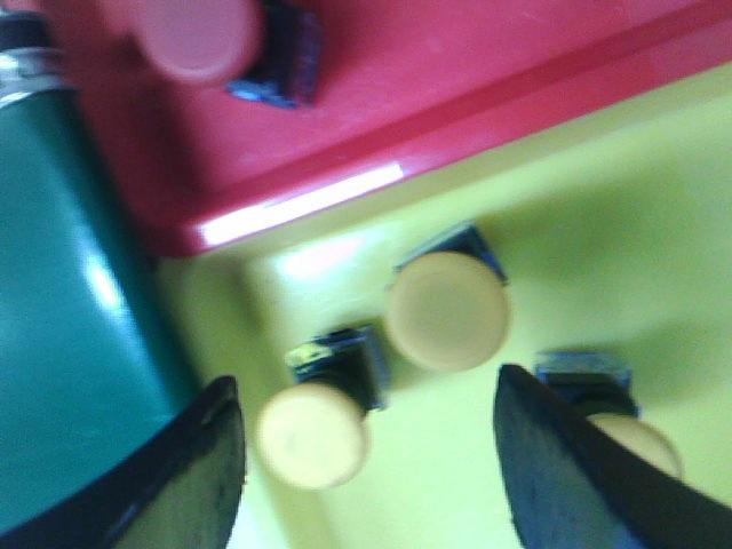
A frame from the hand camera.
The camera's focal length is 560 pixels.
> Can you estimate how wide the yellow cap at (446,319) actually is?
[A] 3.2 inches
[B] 0.7 inches
[C] 1.4 inches
C
> Depth of the red tray from the viewer?
[A] 4.3 inches
[B] 1.0 inches
[C] 9.0 inches
[D] 2.0 inches
C
